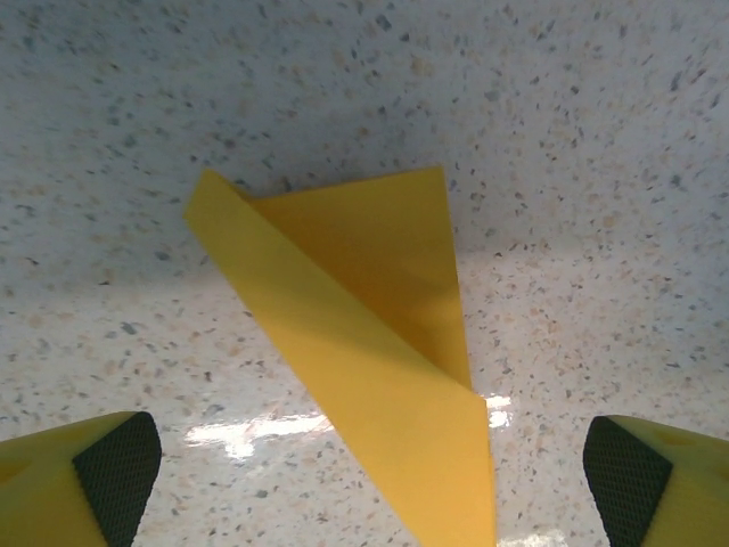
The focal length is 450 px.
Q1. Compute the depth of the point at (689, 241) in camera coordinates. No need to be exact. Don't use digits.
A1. sixteen centimetres

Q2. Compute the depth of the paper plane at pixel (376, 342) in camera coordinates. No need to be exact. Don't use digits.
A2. twelve centimetres

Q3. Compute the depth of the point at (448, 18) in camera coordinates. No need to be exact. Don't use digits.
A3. thirteen centimetres

